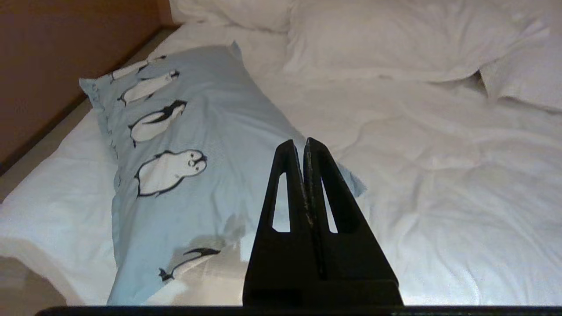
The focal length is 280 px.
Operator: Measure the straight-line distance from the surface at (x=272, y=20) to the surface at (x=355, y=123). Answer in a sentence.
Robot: A string stretched from the surface at (x=272, y=20) to the surface at (x=355, y=123) would measure 579 millimeters.
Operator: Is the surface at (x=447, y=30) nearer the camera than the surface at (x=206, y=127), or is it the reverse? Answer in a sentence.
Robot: Measured from the camera, the closer of the surface at (x=447, y=30) and the surface at (x=206, y=127) is the surface at (x=206, y=127).
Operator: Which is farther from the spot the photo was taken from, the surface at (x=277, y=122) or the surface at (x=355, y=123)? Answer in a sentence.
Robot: Given the surface at (x=277, y=122) and the surface at (x=355, y=123), the farther one from the lens is the surface at (x=355, y=123).
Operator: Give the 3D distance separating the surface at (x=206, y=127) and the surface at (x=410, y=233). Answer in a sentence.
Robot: A string stretched from the surface at (x=206, y=127) to the surface at (x=410, y=233) would measure 387 millimeters.
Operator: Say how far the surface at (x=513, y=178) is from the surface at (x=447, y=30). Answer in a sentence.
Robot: The real-world distance between the surface at (x=513, y=178) and the surface at (x=447, y=30) is approximately 504 millimeters.
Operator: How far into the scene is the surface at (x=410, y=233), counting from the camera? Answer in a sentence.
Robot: From the viewpoint of this photo, the surface at (x=410, y=233) is 497 millimeters away.
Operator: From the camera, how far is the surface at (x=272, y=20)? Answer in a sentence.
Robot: The depth at the surface at (x=272, y=20) is 1058 millimeters.
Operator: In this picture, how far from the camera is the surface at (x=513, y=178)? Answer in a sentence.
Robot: The distance between the camera and the surface at (x=513, y=178) comes out to 619 millimeters.
